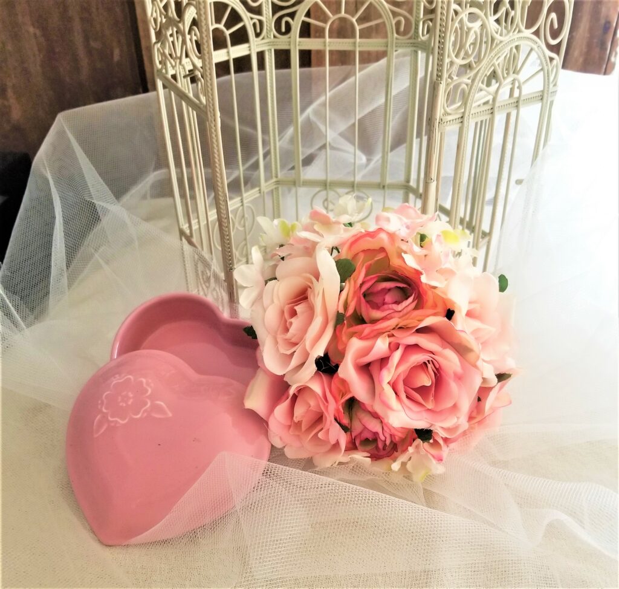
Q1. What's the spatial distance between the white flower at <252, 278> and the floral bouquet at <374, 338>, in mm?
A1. approximately 104 millimeters

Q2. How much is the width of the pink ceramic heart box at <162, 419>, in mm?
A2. approximately 141 millimeters

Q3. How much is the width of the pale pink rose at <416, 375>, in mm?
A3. approximately 96 millimeters

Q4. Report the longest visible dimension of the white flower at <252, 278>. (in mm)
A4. approximately 45 millimeters

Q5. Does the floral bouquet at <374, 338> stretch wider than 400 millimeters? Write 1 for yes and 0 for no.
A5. 0

